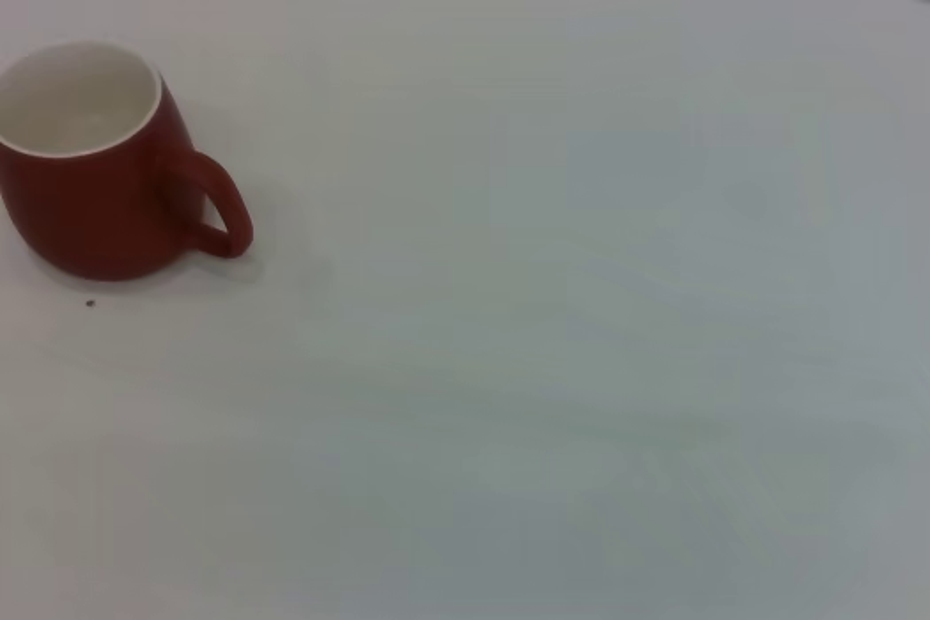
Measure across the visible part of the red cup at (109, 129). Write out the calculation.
True size ≈ 10.7 cm
Endpoints: (92, 44), (139, 275)
Size in pixels = √((139 - 92)² + (275 - 44)²) = 236 px
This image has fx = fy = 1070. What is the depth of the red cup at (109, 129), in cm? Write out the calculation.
Distance = focal length · true size / size in pixels = 1070 · 10.7 / 236 = 48.5 cm
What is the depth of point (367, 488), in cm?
49.7
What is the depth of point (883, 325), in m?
0.567
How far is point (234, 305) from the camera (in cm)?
54.3
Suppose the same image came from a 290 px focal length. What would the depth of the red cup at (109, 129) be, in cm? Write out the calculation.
Distance = focal length · true size / size in pixels = 290 · 10.7 / 236 = 13.1 cm
